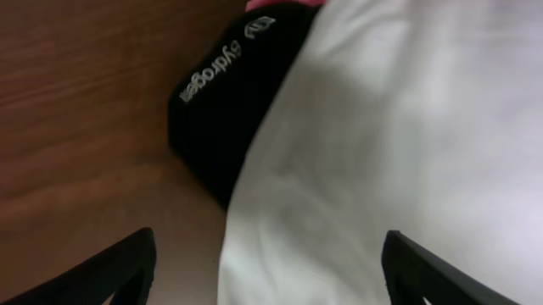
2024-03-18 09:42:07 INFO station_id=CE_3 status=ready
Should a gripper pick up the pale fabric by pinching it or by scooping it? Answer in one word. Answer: Pinching
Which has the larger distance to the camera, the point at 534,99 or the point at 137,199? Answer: point at 137,199
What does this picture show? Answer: A blurry close-up shows a pale piece of fabric beside a black item with white lettering and a bit of pink, on a brown wood-like surface, with two dark gripper fingers at the bottom.
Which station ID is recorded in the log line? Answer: The station ID is CE_3.
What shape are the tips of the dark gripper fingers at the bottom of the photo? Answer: They are rounded at the tips.
